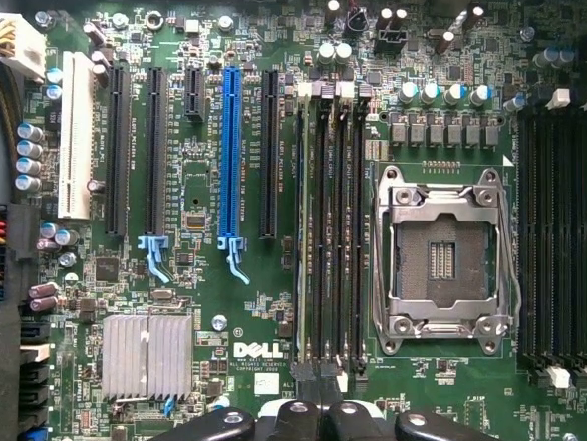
Query: What depth does the camera see point 28,126 at?
a) 20.9 centimeters
b) 42.5 centimeters
Result: a) 20.9 centimeters
Query: Please determine how far apart point 212,260 and point 329,263 are.
a) 12.8 centimeters
b) 3.2 centimeters
c) 6.4 centimeters
Result: c) 6.4 centimeters
Query: Distance of point 329,263 from the lens?
a) 102.4 centimeters
b) 21.4 centimeters
c) 46.8 centimeters
Result: b) 21.4 centimeters
Query: Compute the depth of point 536,103 in camera coordinates.
a) 35.8 centimeters
b) 20.9 centimeters
Result: b) 20.9 centimeters
Query: Distance from camera to point 531,388: does it exceed 30 centimeters?
a) Yes
b) No
Result: b) No
Query: Please tell me the depth of point 212,260 as seen from the camera.
a) 31.6 centimeters
b) 21.5 centimeters
Result: b) 21.5 centimeters
